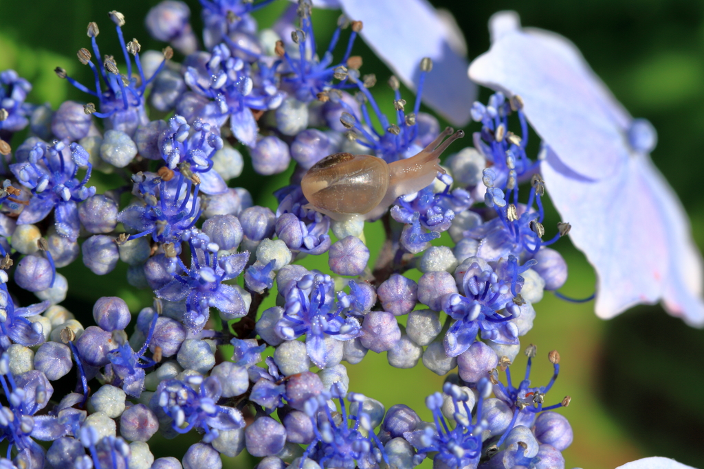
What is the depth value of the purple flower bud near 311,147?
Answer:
0.084 metres
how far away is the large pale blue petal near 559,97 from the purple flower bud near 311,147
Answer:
0.024 metres
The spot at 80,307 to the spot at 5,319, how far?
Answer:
0.014 metres
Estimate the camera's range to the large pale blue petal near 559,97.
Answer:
0.095 metres
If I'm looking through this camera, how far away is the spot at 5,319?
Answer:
0.076 metres
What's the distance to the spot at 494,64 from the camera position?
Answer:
0.090 metres
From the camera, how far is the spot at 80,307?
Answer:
0.090 metres
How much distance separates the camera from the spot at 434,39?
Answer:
0.099 metres
